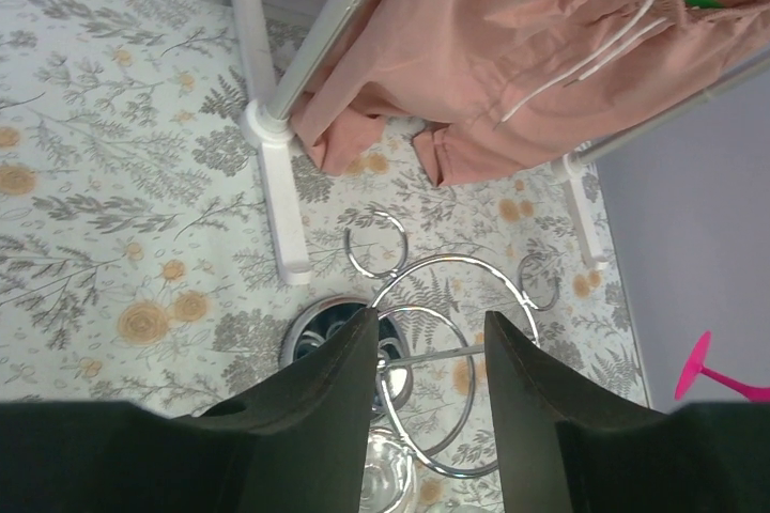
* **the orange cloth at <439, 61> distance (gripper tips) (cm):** 33
